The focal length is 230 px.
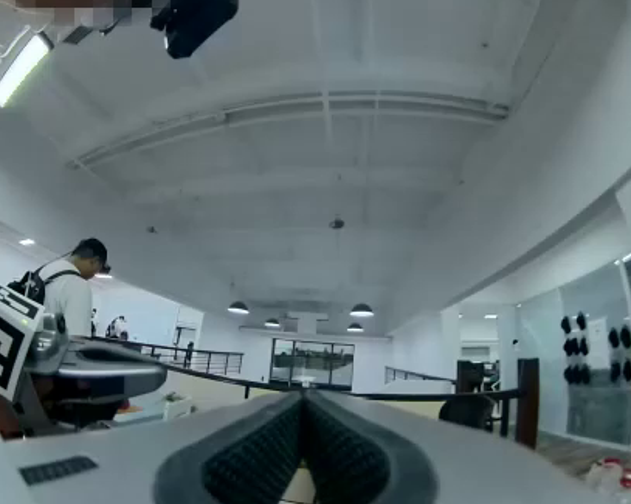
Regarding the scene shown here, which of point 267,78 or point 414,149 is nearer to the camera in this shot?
point 267,78

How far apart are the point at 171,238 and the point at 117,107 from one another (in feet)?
10.303

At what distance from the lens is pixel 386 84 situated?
5.802 feet

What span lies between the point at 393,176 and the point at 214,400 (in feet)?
10.702

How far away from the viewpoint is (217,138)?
2.587 m

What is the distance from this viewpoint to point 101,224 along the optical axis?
9.827 feet

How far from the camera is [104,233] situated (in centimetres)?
305.0

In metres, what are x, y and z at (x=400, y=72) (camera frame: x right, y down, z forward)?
(0.718, -1.518, 1.672)

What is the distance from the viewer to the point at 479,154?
2.346m

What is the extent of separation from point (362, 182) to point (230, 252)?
11.641 feet

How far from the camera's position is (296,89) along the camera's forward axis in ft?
6.221

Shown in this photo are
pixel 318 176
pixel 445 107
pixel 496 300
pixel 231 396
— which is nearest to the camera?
pixel 231 396

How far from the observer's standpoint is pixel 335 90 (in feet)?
6.103

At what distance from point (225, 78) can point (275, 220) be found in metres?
2.637

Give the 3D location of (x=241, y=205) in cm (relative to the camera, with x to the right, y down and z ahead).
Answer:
(-125.4, -80.1, 383.9)

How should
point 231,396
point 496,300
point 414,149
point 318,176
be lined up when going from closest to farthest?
point 231,396, point 414,149, point 318,176, point 496,300

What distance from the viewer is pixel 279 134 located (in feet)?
8.368

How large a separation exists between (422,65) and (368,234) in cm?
312.2

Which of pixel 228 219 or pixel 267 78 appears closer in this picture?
pixel 267 78

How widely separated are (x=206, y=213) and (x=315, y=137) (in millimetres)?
2546

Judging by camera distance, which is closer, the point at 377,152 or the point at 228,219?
the point at 377,152

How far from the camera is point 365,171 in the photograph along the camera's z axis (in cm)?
302.1

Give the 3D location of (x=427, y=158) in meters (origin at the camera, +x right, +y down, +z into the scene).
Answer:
(1.410, -1.191, 2.748)
